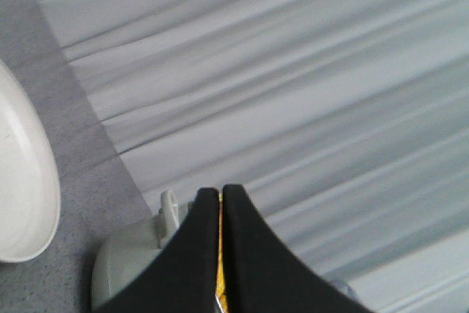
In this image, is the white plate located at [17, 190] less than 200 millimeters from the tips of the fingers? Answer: no
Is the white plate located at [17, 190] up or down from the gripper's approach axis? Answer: down
